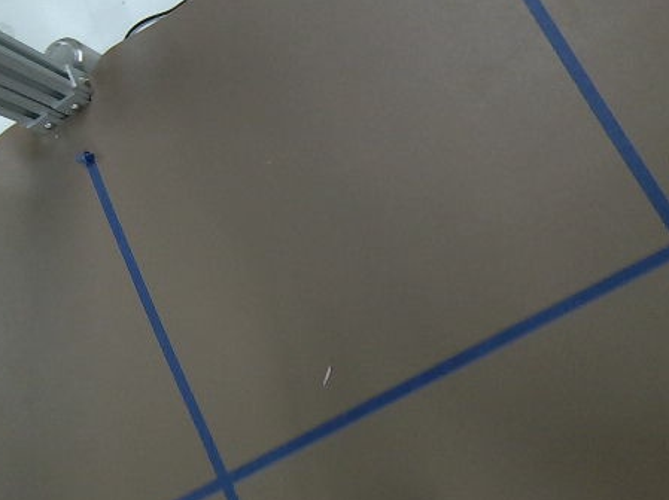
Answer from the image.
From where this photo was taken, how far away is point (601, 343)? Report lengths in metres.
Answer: 0.474 metres
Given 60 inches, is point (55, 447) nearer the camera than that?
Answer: yep
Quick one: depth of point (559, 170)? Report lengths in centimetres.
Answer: 49.9 centimetres
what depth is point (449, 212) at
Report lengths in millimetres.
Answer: 524 millimetres
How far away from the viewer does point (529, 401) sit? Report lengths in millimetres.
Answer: 486 millimetres
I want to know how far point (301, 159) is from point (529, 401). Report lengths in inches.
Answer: 10.3 inches
